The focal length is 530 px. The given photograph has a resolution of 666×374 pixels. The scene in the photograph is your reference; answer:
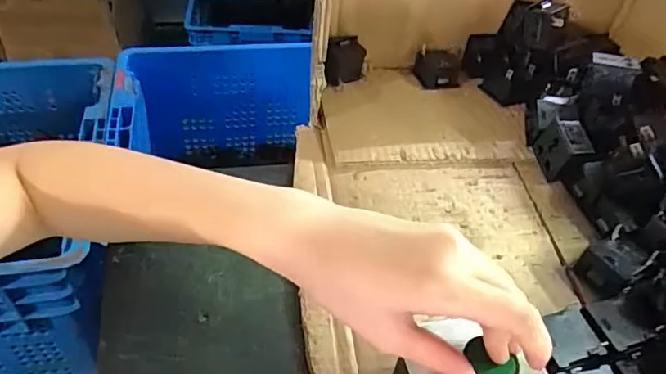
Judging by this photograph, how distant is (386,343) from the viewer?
0.823 ft

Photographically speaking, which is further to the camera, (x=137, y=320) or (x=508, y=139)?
(x=508, y=139)

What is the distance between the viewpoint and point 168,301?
35.2 cm

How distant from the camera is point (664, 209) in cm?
39.2

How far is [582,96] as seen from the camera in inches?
19.49

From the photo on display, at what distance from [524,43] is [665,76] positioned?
12.9 centimetres

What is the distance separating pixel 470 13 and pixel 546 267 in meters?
0.28

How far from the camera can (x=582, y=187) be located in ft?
1.45

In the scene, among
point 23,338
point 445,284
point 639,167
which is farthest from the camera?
point 23,338

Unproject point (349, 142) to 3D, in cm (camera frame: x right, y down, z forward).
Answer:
(1.5, -3.9, 46.6)

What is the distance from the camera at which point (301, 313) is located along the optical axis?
35.4cm

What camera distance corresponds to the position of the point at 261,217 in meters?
0.27

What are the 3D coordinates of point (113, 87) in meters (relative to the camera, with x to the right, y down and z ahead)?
(-0.318, -0.143, 0.752)

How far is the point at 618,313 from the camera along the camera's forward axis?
351 millimetres

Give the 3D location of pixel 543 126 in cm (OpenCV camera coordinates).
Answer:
(18.5, -5.3, 46.9)

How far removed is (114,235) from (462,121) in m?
0.33

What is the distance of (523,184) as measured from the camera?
459 mm

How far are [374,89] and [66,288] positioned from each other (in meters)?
0.40

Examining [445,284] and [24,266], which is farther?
[24,266]

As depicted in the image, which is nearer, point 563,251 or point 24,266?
point 563,251

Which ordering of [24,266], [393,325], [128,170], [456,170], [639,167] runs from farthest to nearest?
[24,266], [456,170], [639,167], [128,170], [393,325]

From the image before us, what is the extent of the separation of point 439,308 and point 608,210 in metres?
0.26

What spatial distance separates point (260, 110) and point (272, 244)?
657 mm
